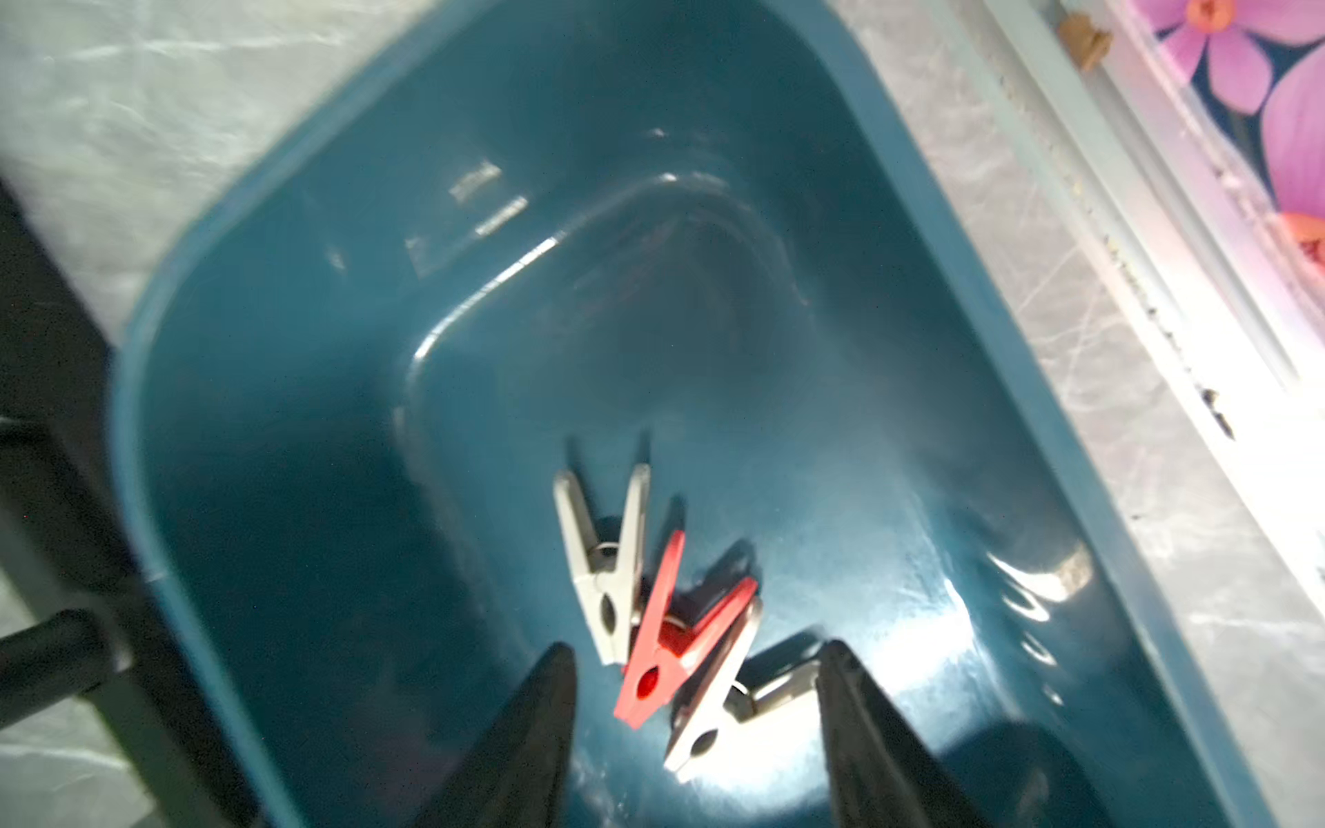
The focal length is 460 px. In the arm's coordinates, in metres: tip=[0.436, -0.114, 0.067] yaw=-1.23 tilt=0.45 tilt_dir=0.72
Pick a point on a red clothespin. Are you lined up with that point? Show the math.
Red clothespin: pixel (664, 662)
Going straight down, the gripper lands at: (714, 573)
Error right in the picture ≈ -0.013 m
Error up in the picture ≈ -0.023 m
Picture right, in the arm's axes = (cos(yaw), sin(yaw)) = (cos(-1.23), sin(-1.23)) = (0.334, -0.942)
Picture up, in the arm's axes = (-sin(yaw), cos(yaw)) = (0.942, 0.334)
Move = error right * picture right + error up * picture up = -0.013 * (0.334, -0.942) + (-0.023) * (0.942, 0.334) = (-0.026, 0.005) m
Target = tip + move = (0.436, -0.114) + (-0.026, 0.005) = (0.410, -0.109) m
Distance to move = sqrt((-0.026)^2 + 0.005^2) = 0.026 m
Lined up (within 0.02 m)? 0.026 >= 0.02, so no
